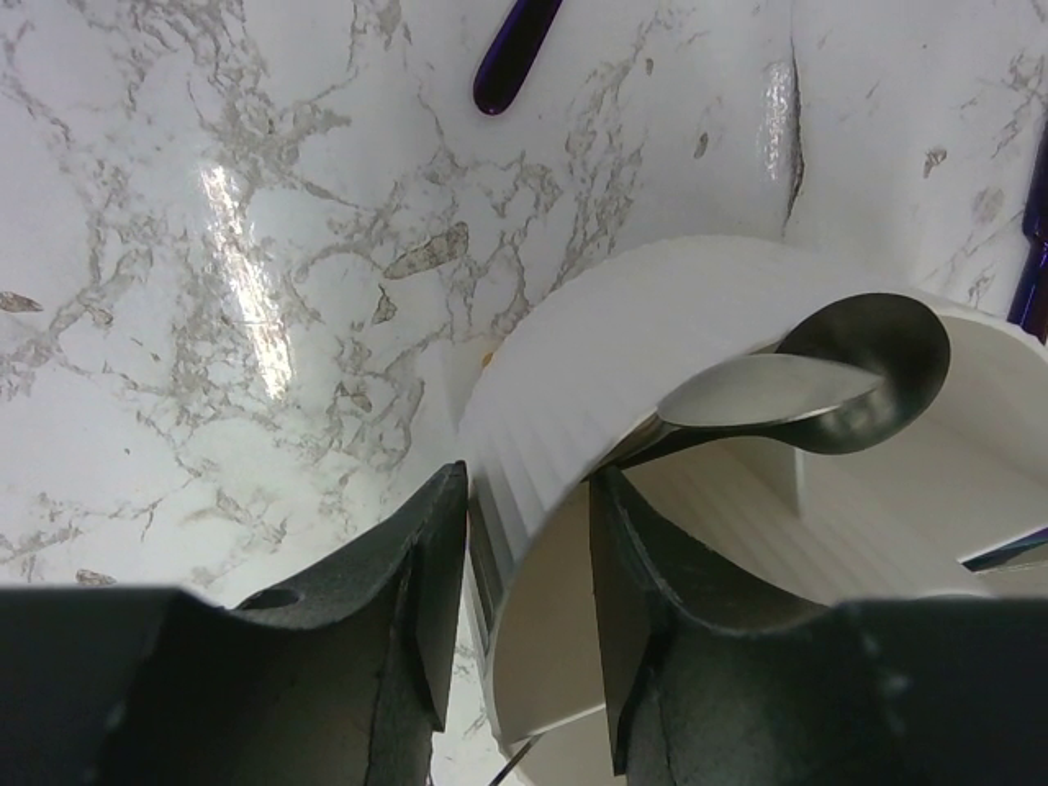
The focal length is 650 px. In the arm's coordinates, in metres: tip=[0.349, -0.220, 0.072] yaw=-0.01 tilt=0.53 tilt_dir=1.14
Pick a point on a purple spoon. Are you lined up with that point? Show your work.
Purple spoon: pixel (503, 69)
Where the gripper would land: (485, 387)
Error right in the picture ≈ 0.008 m
Error up in the picture ≈ 0.089 m
Picture right, in the arm's axes = (cos(yaw), sin(yaw)) = (cos(-0.01), sin(-0.01)) = (1.000, -0.010)
Picture up, in the arm's axes = (-sin(yaw), cos(yaw)) = (0.010, 1.000)
Move = error right · picture right + error up · picture up = 0.008 · (1.000, -0.010) + 0.089 · (0.010, 1.000) = (0.009, 0.089) m
Goal = tip + move = (0.349, -0.220) + (0.009, 0.089) = (0.358, -0.131) m
Length of the move = √(0.009² + 0.089²) = 0.089 m
Lined up (within 0.02 m)? 0.089 ≥ 0.02, so no
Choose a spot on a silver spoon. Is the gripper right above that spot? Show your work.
Silver spoon: pixel (881, 334)
Where the gripper would land: (485, 387)
Error right in the picture ≈ 0.055 m
Error up in the picture ≈ 0.042 m
Picture right, in the arm's axes = (cos(yaw), sin(yaw)) = (cos(-0.01), sin(-0.01)) = (1.000, -0.010)
Picture up, in the arm's axes = (-sin(yaw), cos(yaw)) = (0.010, 1.000)
Move = error right · picture right + error up · picture up = 0.055 · (1.000, -0.010) + 0.042 · (0.010, 1.000) = (0.055, 0.041) m
Goal = tip + move = (0.349, -0.220) + (0.055, 0.041) = (0.404, -0.179) m
Length of the move = √(0.055² + 0.041²) = 0.069 m
Lined up (within 0.02 m)? 0.069 ≥ 0.02, so no
